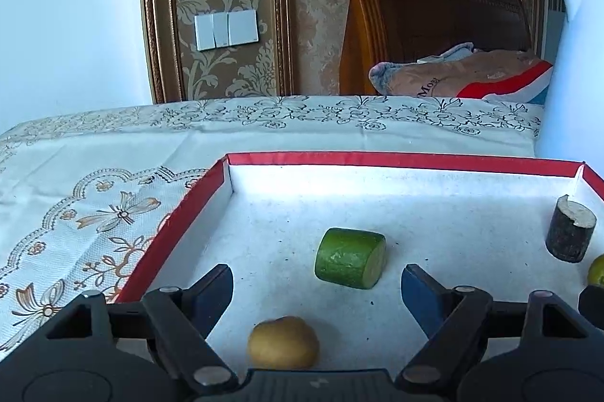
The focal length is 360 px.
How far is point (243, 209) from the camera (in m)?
0.27
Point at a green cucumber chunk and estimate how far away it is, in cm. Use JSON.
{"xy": [350, 257], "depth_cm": 18.4}
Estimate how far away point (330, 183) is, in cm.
28.0
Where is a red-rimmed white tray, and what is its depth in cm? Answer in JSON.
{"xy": [179, 220], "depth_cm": 21.1}
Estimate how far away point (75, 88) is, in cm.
69.8
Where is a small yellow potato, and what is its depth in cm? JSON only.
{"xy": [283, 343], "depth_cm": 14.2}
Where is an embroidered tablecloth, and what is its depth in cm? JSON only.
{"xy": [59, 172], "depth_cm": 34.2}
